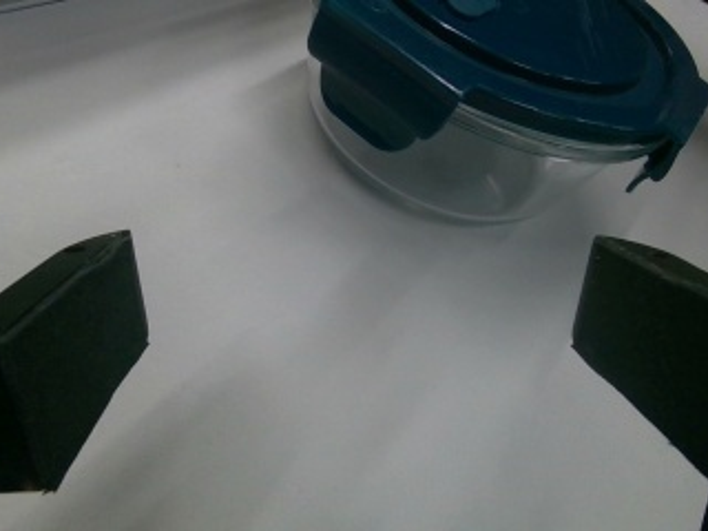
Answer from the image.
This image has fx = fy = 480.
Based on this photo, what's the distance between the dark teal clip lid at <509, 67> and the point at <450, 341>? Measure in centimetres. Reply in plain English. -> Somewhere around 9cm.
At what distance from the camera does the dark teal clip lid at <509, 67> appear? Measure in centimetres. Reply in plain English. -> It's about 14cm away.
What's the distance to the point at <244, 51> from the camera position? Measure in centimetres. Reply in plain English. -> The depth is 22cm.
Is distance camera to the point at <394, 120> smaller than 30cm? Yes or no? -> Yes.
